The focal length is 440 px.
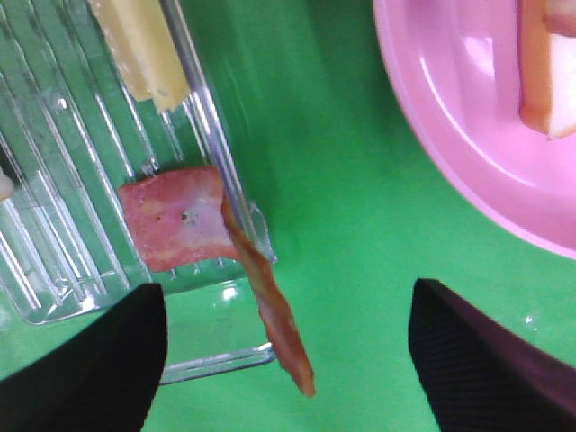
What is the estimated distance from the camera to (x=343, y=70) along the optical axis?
170 mm

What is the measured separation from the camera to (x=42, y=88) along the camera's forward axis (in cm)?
17.2

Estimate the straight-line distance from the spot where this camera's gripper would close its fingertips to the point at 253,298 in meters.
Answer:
0.088

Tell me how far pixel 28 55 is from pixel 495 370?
0.181 m

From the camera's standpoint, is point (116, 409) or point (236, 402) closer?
point (116, 409)

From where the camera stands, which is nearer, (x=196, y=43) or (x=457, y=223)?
(x=196, y=43)

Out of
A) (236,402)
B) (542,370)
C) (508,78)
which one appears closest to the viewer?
(542,370)

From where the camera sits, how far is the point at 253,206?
0.621ft

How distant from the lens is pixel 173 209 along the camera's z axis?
182 millimetres

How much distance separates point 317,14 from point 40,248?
15.2 cm

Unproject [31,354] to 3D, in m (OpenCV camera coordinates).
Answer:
(-0.123, 0.077, 0.217)

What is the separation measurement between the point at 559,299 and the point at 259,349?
0.143 metres

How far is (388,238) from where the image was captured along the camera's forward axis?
0.641ft

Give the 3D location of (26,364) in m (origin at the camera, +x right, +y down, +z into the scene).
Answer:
(-0.127, 0.082, 0.219)

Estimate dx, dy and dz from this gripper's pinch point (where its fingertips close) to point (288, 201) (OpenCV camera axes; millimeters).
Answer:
(1, -30, 68)

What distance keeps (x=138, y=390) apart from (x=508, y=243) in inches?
6.44

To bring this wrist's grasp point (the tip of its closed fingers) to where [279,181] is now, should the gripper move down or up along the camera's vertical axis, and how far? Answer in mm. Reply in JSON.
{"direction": "up", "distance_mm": 38}

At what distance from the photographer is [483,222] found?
193 millimetres

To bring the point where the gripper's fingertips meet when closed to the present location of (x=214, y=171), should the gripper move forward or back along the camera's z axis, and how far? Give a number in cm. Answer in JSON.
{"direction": "forward", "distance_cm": 5.7}

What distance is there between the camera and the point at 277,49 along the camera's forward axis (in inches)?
6.58

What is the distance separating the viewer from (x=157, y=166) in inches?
7.15

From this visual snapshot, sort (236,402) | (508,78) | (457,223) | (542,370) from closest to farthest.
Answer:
(542,370) → (508,78) → (457,223) → (236,402)

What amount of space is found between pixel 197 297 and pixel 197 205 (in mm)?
49

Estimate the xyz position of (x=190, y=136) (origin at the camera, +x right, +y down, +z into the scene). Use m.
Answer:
(-0.038, -0.024, 0.178)

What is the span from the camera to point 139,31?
97mm

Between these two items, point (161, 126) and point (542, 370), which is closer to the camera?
point (542, 370)

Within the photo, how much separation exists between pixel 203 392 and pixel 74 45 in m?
0.170
